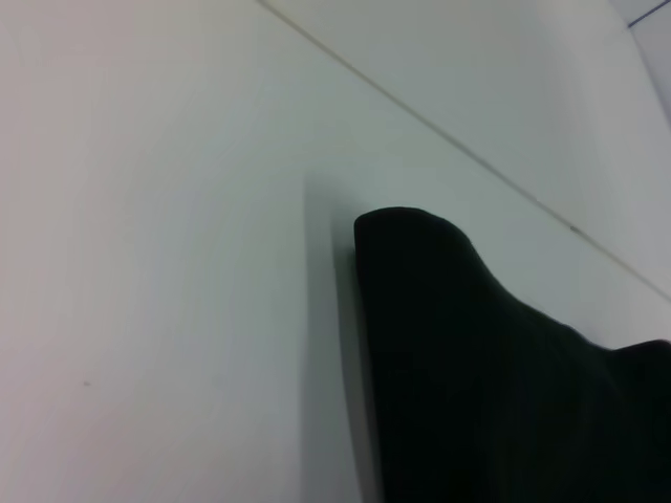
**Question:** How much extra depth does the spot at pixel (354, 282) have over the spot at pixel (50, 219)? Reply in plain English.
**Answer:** About 80 millimetres further away.

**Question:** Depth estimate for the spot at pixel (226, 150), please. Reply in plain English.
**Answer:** I'd estimate 217 millimetres.

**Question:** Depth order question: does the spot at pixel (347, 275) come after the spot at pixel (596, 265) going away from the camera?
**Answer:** no

